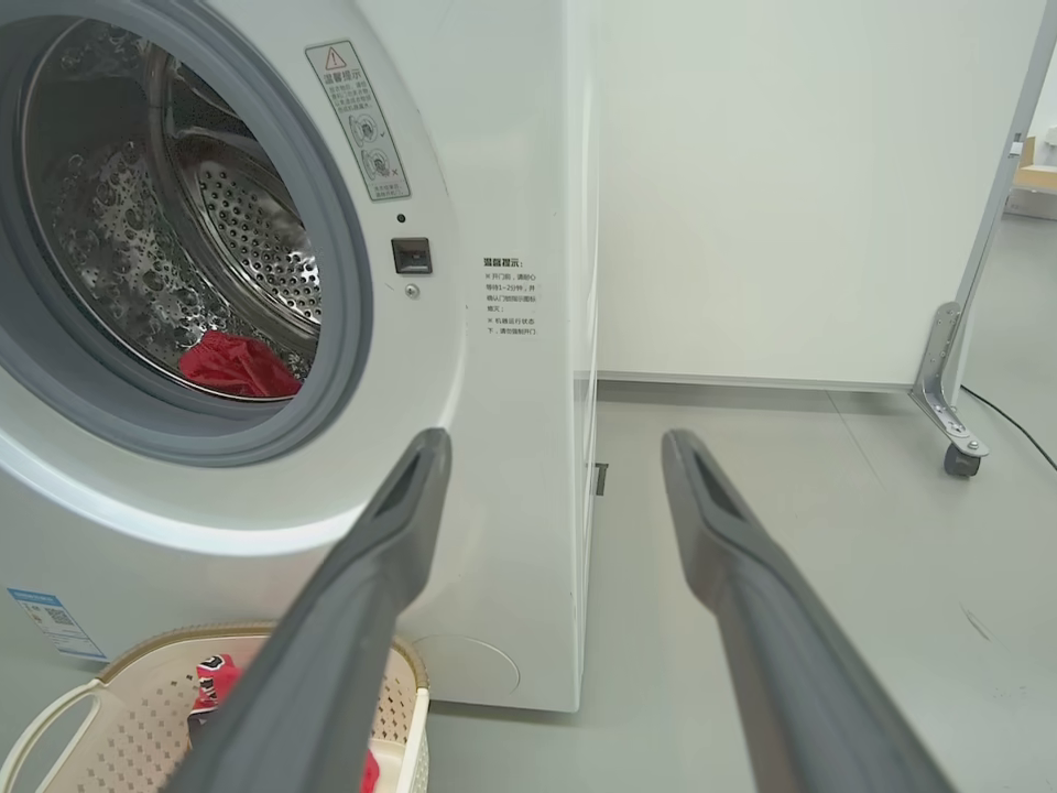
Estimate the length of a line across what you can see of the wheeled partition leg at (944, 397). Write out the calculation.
Real size ≈ 23.7 cm
Opposite edges: (931, 326), (959, 476)
Size in the image = √((959 - 931)² + (476 - 326)²) = 153 px
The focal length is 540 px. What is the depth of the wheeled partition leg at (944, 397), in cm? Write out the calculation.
Distance = focal length × real size / size in the image = 540 × 23.7 / 153 = 83.6 cm
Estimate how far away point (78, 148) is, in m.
0.47
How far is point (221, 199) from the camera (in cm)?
63.8
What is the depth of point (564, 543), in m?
0.38
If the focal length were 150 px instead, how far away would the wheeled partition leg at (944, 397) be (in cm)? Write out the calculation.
Distance = focal length × real size / size in the image = 150 × 23.7 / 153 = 23.2 cm
